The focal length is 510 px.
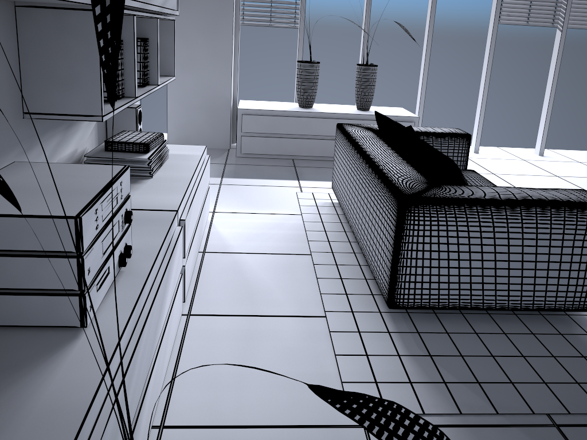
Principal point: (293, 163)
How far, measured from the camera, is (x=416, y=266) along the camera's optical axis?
2009mm

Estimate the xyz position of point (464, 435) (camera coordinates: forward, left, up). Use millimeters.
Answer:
(1509, -511, -812)

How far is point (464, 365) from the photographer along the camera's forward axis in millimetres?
1833

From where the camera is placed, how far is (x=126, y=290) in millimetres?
1339

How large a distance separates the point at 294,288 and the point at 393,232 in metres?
0.59

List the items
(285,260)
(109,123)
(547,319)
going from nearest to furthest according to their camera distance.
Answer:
(547,319)
(285,260)
(109,123)

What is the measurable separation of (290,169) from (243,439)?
9.80 feet

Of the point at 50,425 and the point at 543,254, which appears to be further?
the point at 543,254

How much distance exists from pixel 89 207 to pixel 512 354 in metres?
1.63

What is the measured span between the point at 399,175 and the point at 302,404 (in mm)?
1053

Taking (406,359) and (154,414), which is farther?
(406,359)

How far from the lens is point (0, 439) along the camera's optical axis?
84 centimetres

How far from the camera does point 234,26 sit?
189 inches

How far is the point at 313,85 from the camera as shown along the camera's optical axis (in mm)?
4713

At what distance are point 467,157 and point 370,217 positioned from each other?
1322 mm

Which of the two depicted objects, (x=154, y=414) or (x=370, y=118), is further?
(x=370, y=118)

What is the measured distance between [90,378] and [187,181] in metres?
1.36

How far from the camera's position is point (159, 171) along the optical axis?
244 centimetres

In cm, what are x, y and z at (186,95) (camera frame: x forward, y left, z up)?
(478, 102, 64)

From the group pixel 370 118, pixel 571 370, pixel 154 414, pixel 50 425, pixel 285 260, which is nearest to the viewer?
pixel 50 425

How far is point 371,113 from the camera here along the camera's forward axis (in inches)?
186

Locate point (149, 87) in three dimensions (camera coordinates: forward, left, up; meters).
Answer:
(2.77, 0.79, 0.42)

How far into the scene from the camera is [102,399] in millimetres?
1005
